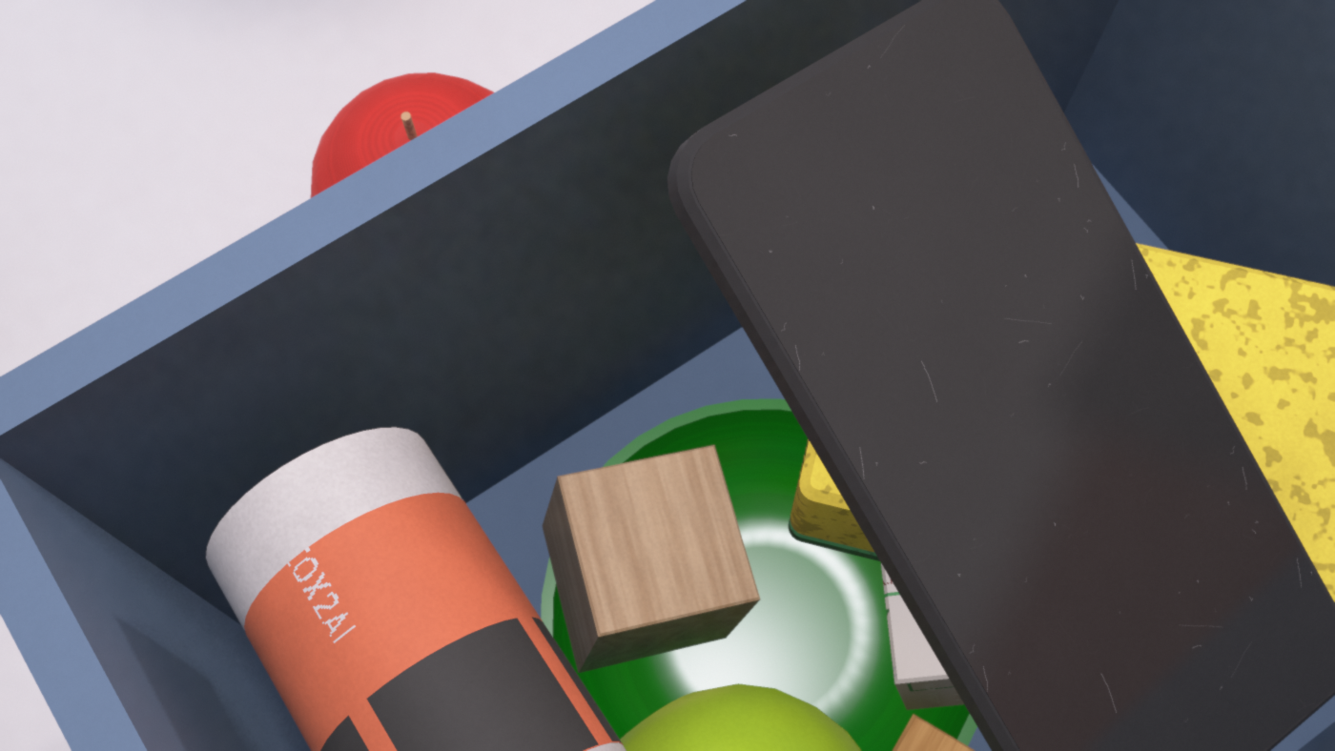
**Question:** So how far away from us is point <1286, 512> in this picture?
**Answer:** around 278 mm

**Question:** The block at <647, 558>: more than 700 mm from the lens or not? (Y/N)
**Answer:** N

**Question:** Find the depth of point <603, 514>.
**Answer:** around 335 mm

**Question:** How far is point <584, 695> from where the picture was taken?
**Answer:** around 242 mm

